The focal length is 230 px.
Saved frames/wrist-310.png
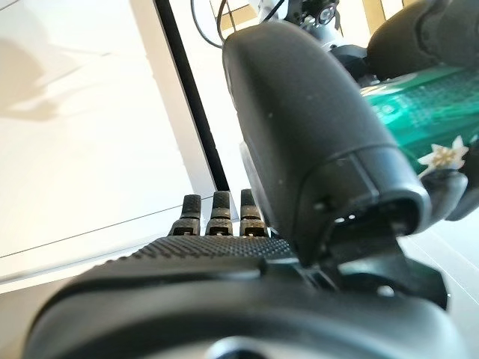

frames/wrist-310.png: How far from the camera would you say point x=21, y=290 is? 48.8 cm
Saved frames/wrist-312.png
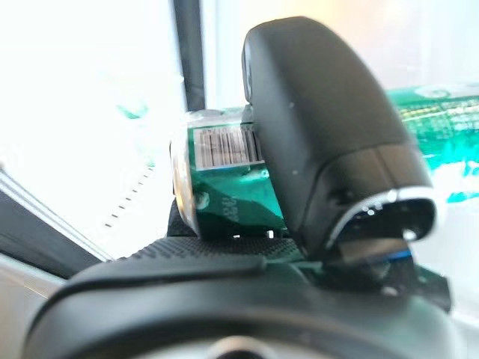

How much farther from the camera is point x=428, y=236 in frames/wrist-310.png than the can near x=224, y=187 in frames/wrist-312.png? 32.9 cm
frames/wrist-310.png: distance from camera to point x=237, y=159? 37.3 cm
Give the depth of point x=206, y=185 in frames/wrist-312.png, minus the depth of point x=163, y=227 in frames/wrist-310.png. -34.7 cm
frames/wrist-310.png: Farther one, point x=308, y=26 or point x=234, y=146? Point x=234, y=146
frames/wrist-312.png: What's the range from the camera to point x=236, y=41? 33.3 cm
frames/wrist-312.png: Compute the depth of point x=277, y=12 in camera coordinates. 28.7 cm
